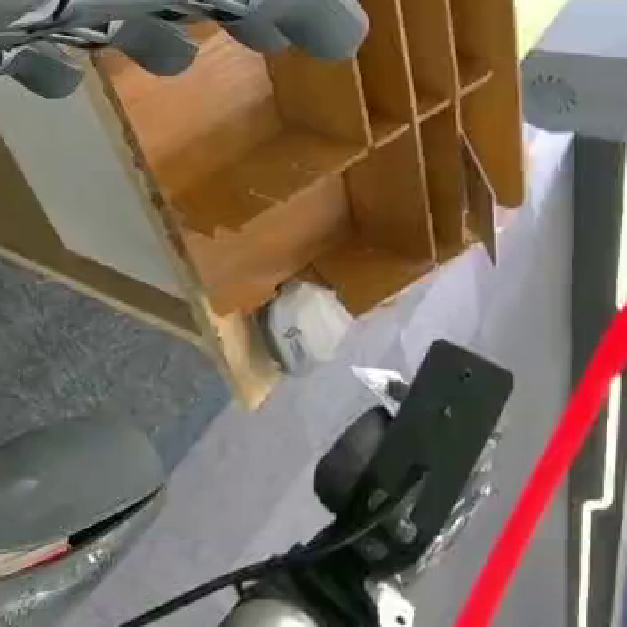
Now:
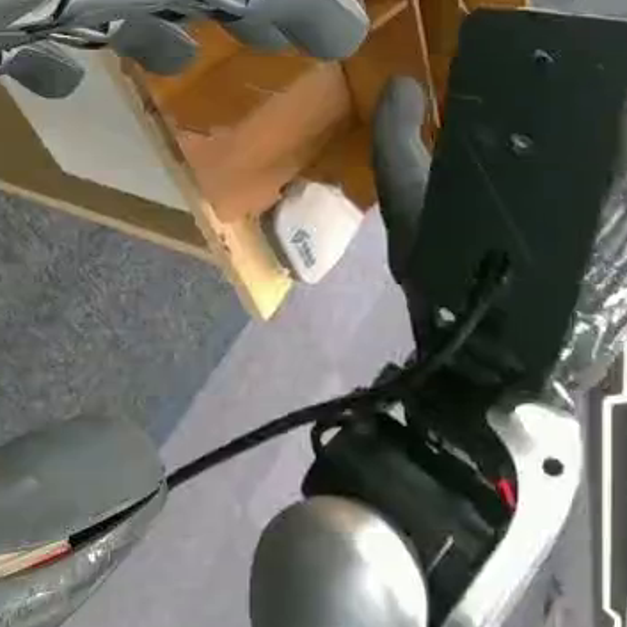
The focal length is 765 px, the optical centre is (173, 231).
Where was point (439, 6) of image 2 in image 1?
[439, 134]
